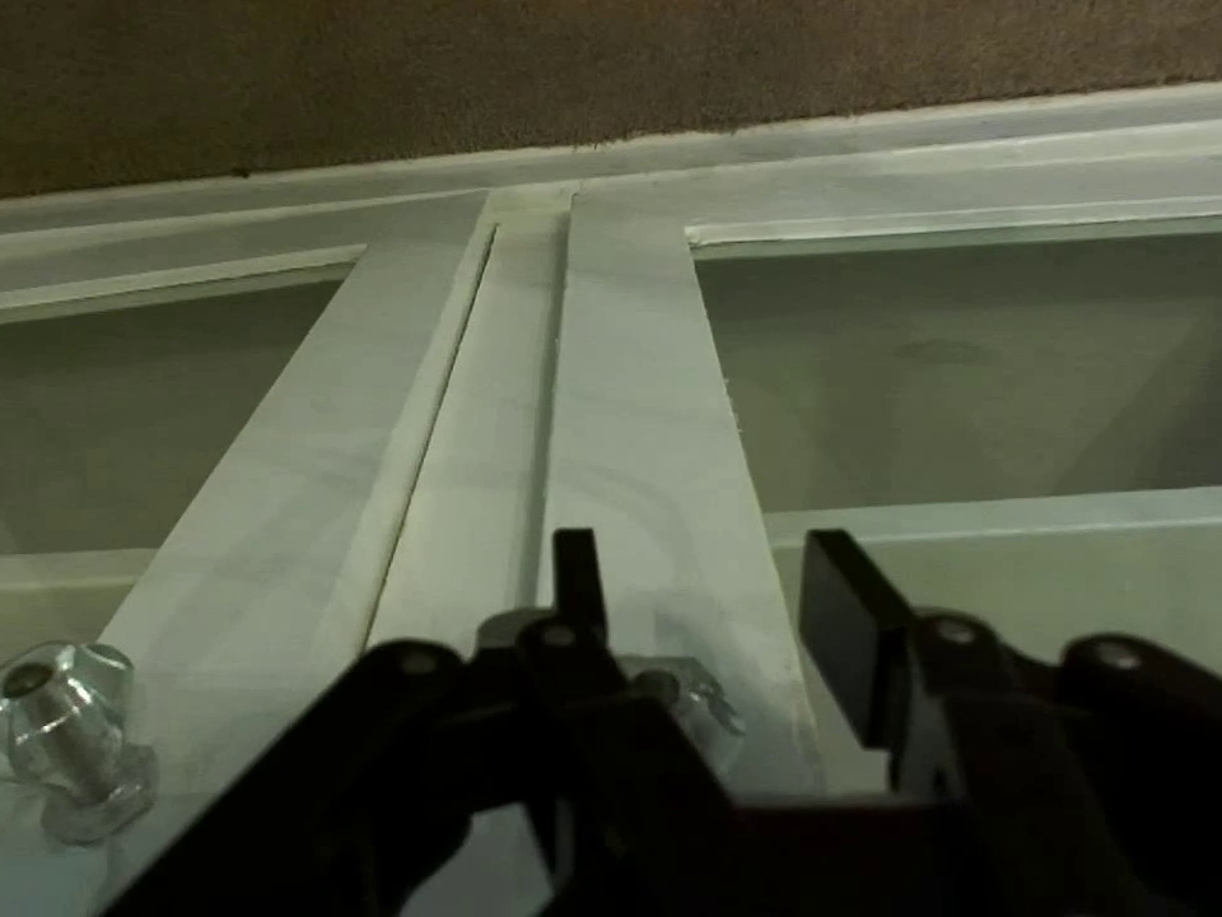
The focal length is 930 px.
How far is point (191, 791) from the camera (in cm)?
18.1
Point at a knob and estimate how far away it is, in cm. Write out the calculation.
Position in the image: (45, 724)
Endpoints: (29, 650), (77, 844)
Size in the image = sqrt((77 - 29)^2 + (844 - 650)^2) = 200 px
Physical size ≈ 3.7 cm
Distance = focal length * physical size / size in the image = 930 * 3.7 / 200 = 17.2 cm
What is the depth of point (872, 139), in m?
0.574
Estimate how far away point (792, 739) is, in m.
0.171
